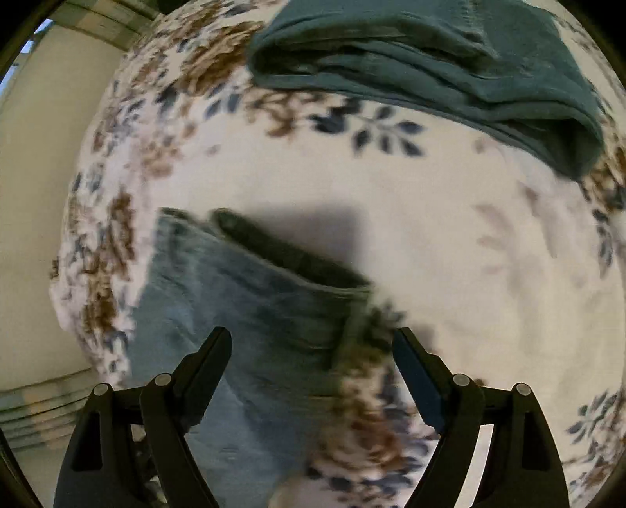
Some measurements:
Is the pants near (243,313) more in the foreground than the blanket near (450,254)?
no

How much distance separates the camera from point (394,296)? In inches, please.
5.5 in from the camera.

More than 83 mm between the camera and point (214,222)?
yes

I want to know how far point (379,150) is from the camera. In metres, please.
0.142 m from the camera.

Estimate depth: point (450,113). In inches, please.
About 4.8 in.

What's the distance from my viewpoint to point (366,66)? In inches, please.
Maybe 5.4 in.

